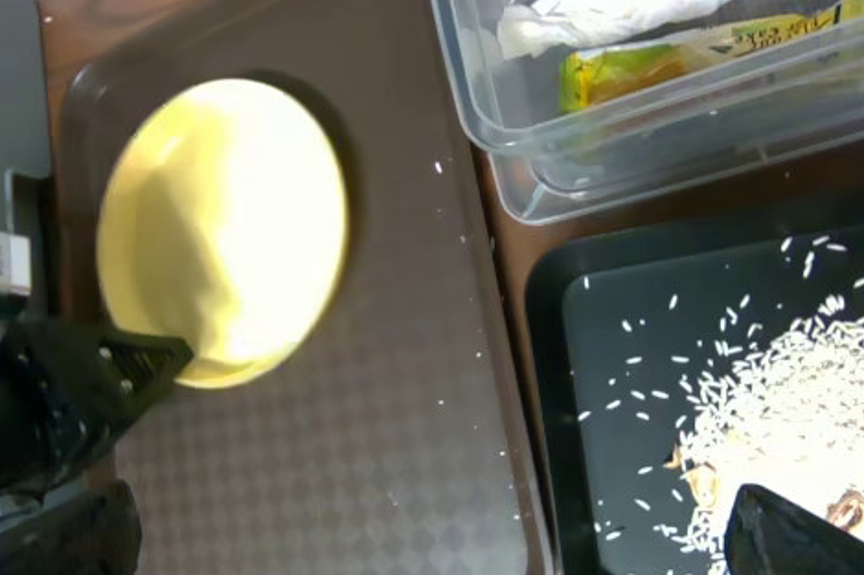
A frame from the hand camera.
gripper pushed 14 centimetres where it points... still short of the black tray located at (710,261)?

yes

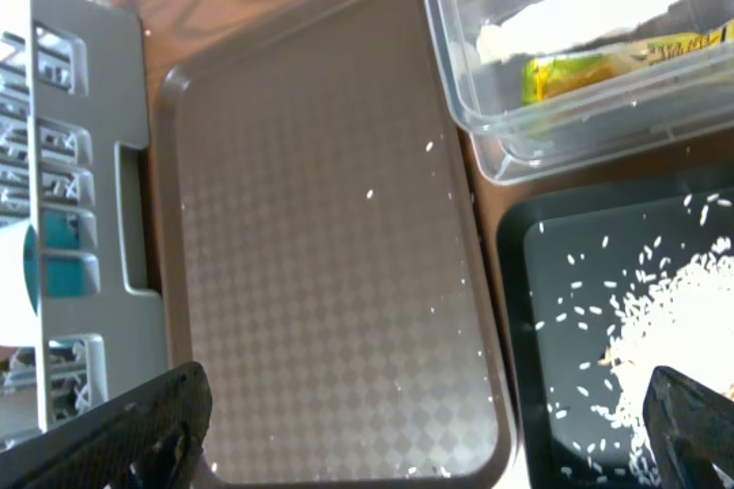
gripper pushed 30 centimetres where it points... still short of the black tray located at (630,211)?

no

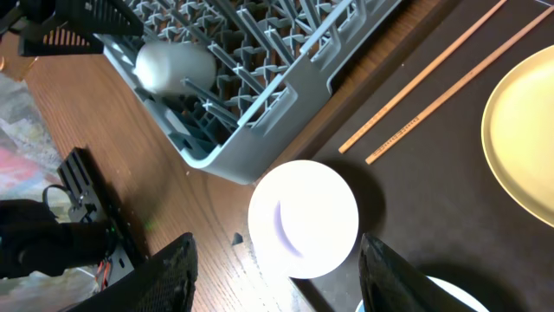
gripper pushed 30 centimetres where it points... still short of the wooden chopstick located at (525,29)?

no

